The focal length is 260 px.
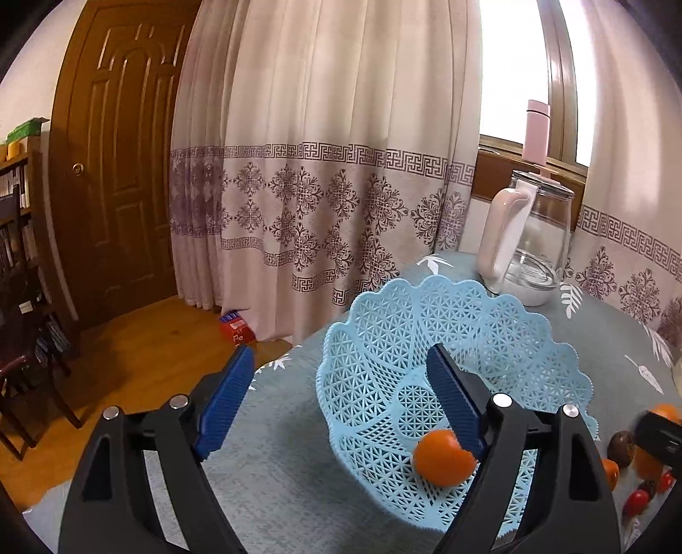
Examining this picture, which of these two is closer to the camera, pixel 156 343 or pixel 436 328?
pixel 436 328

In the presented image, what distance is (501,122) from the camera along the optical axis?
54.4cm

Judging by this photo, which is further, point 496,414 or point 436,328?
point 436,328

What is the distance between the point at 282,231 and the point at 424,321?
0.775 metres

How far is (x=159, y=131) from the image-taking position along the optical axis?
1060 mm

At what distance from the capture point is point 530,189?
273 mm

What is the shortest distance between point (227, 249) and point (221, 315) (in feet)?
1.277

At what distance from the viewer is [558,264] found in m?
0.340

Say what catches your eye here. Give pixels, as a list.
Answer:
- glass kettle (530,244)

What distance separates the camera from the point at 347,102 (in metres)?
0.589

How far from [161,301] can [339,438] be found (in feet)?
5.829

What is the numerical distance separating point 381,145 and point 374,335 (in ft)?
1.814

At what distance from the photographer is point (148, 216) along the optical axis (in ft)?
3.981

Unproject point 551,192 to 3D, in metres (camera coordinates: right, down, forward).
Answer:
(0.297, -0.121, 0.261)

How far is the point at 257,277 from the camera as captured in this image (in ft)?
3.615

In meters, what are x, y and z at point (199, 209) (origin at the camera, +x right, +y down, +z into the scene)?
(-0.686, -0.345, 1.132)

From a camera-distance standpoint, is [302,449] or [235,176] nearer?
[302,449]

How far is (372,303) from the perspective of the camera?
0.673ft
